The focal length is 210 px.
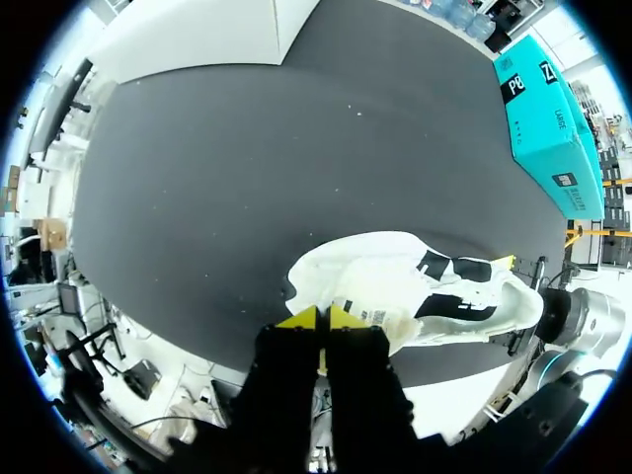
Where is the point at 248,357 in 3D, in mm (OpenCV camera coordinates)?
(-90, 157, 215)

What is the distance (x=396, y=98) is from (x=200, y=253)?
305 mm

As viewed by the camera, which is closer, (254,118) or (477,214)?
(254,118)

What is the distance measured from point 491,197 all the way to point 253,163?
328 millimetres

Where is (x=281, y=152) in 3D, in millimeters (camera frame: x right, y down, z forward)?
(-41, -86, 209)

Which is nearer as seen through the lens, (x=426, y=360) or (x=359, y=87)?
(x=359, y=87)

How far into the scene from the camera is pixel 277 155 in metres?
0.209

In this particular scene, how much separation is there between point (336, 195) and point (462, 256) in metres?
0.186

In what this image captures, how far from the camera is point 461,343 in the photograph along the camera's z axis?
0.775 ft

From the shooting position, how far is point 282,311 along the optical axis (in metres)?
0.215

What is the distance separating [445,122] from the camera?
0.722 ft

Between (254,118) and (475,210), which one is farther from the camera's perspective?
(475,210)

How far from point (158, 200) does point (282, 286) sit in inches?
7.51

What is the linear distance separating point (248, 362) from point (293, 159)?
0.251 meters

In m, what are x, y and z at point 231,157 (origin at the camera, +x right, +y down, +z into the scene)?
(-0.098, -0.084, 0.206)

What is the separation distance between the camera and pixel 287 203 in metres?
0.212

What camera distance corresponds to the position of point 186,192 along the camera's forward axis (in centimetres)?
20.4

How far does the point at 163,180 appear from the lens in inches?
7.89

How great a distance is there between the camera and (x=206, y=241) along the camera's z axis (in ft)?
0.681

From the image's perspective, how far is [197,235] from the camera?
0.677 ft

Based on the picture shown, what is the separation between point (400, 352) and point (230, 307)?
0.725 ft
